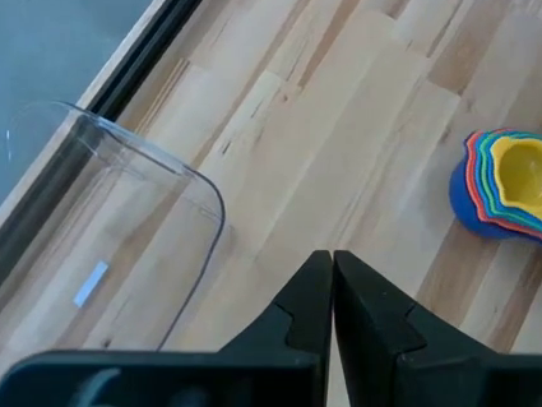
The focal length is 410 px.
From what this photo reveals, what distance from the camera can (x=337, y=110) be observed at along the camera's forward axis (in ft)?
1.269

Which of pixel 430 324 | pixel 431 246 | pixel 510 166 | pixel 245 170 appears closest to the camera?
pixel 430 324

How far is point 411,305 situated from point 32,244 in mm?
392

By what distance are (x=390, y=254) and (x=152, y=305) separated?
8.30 inches

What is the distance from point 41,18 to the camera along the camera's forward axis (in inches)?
57.70

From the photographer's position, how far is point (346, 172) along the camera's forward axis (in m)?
0.373

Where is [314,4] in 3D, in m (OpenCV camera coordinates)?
(0.045, -0.202, 0.413)

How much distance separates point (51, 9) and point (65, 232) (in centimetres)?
141.7

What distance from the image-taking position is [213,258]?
0.367 metres

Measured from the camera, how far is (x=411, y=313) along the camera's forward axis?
70mm

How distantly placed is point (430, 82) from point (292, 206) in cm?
17.9

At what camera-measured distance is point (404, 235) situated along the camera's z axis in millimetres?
357

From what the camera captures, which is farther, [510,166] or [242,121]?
[242,121]

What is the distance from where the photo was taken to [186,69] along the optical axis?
409 mm

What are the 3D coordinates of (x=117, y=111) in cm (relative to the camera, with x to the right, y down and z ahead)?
(-14.5, -8.7, 40.1)

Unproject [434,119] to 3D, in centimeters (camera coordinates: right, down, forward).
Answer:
(15.3, -7.9, 37.6)

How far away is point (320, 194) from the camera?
371 millimetres

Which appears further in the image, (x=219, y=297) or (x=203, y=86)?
(x=203, y=86)

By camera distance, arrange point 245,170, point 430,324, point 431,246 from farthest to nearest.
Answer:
point 245,170, point 431,246, point 430,324

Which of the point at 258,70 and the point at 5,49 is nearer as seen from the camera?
the point at 258,70

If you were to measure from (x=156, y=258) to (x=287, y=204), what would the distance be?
0.125 meters

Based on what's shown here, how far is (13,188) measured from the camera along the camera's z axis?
0.384m

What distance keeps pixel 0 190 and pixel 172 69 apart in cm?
19.1
